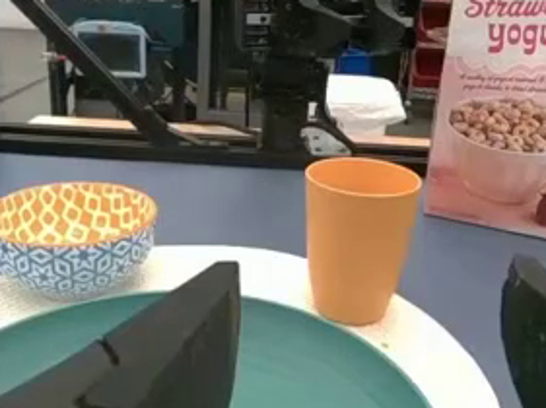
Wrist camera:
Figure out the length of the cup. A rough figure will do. Physically, the cup is about 11 cm in length.
